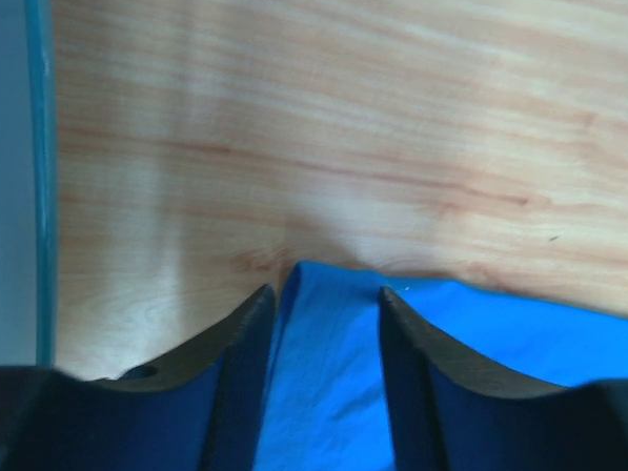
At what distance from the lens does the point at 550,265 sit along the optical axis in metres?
0.182

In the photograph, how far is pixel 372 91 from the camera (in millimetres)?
146

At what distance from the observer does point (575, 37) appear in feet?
0.526

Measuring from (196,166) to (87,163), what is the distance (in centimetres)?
3.2

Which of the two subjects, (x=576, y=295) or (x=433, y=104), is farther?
(x=576, y=295)

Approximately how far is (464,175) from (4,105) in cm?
15.5

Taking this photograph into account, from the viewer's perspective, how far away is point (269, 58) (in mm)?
135

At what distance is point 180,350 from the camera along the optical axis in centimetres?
8.9

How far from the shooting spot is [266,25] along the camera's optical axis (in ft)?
0.436

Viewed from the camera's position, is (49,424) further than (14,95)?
No

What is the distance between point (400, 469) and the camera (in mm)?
105

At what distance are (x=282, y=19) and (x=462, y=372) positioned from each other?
0.119 m

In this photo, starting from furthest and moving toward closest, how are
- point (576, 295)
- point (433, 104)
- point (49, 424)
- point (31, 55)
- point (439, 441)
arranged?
point (576, 295), point (433, 104), point (31, 55), point (439, 441), point (49, 424)

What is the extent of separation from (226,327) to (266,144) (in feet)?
0.217

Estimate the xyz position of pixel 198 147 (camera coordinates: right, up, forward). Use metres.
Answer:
(-0.038, 0.029, 0.136)

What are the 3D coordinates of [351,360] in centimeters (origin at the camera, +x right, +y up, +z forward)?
(1.5, -5.1, 16.5)

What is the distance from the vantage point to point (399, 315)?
0.370ft

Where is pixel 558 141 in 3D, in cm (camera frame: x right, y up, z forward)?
(10.3, 4.0, 16.9)

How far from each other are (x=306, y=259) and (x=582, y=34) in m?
0.142

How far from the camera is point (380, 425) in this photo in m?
0.175

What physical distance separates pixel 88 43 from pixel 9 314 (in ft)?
0.290

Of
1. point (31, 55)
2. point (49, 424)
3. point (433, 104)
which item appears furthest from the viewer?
point (433, 104)

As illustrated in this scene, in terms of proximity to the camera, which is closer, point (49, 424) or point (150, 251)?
point (49, 424)
